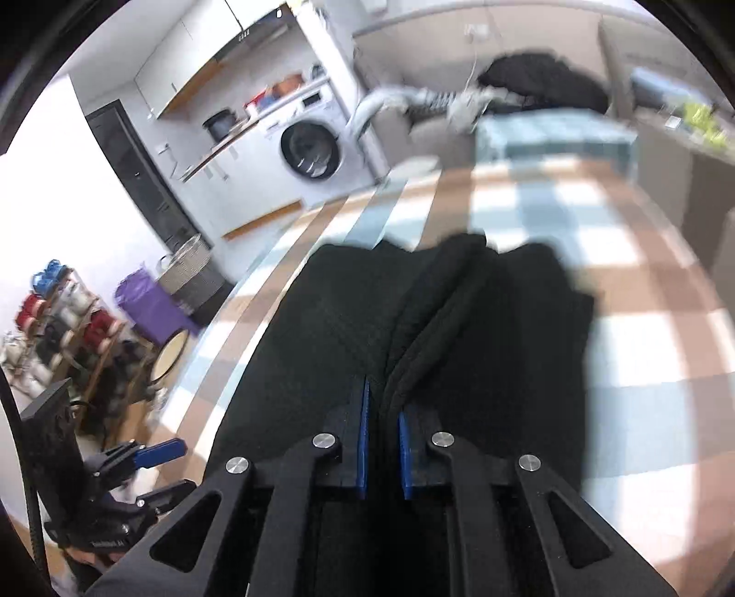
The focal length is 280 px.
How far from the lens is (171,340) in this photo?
2.997 feet

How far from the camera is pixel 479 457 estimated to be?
0.226 feet

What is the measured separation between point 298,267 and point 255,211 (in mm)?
2423

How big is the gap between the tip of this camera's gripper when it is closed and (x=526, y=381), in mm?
95

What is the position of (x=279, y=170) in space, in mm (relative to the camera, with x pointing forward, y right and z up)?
(1980, -818, 1191)

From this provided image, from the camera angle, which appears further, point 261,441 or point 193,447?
point 193,447

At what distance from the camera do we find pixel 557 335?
0.171m

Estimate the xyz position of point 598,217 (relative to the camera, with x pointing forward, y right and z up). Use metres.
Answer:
(0.252, 0.269, 0.121)

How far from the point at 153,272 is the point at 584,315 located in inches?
81.80

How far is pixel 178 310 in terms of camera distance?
134.9 cm

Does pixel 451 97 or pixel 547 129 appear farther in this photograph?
pixel 451 97

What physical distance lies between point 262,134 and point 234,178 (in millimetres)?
598

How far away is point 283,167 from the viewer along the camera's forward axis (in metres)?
1.952

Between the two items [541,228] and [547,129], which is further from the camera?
[547,129]

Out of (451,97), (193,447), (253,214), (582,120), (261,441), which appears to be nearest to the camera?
(261,441)

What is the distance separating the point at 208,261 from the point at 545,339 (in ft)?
5.434

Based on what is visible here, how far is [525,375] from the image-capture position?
15.9 cm

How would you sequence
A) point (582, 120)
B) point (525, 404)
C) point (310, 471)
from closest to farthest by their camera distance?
1. point (310, 471)
2. point (525, 404)
3. point (582, 120)

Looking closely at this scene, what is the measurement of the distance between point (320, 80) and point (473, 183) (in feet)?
5.723

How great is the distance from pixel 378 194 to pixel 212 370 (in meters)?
0.436

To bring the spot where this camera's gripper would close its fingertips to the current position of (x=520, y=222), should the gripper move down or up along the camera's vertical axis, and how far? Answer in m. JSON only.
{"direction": "up", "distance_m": 0.152}

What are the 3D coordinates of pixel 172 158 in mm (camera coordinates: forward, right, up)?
(2014, -2207, 1678)

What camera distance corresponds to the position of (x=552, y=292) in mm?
193

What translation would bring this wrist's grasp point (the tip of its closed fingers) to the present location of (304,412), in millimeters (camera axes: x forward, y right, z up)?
(72, -59, -37)

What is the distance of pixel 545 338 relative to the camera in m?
0.171

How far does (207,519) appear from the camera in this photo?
0.159 feet

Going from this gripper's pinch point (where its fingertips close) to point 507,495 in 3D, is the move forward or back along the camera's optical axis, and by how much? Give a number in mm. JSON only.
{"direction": "back", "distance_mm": 69}
